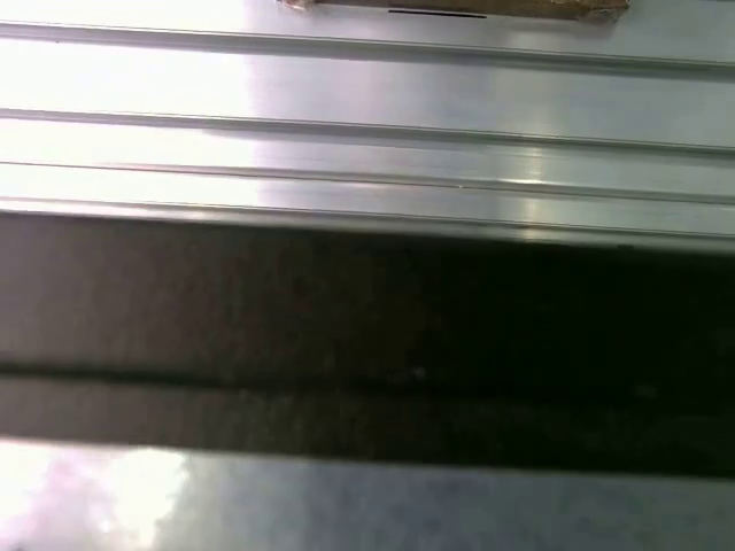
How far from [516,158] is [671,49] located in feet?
0.288

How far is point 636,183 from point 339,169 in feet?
0.447

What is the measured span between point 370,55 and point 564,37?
89 millimetres

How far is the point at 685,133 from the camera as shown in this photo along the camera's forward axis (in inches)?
8.15

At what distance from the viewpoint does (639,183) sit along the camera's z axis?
207 mm

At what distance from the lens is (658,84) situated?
0.207 m

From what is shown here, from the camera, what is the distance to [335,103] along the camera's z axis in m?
0.206

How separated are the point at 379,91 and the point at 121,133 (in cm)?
11.9

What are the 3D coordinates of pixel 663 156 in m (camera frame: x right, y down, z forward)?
(0.137, -0.057, 0.208)

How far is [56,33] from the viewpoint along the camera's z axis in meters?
0.205

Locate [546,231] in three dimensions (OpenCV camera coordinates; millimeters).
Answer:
(82, -22, 205)

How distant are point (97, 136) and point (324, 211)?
4.31 inches

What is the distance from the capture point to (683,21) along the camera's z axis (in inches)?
8.16

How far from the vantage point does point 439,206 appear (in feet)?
0.677

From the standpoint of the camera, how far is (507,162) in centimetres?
20.7

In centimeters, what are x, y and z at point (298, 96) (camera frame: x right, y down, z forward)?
(-3.0, -8.3, 20.6)

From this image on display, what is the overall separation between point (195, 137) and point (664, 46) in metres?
0.219

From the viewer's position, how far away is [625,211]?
0.207 m
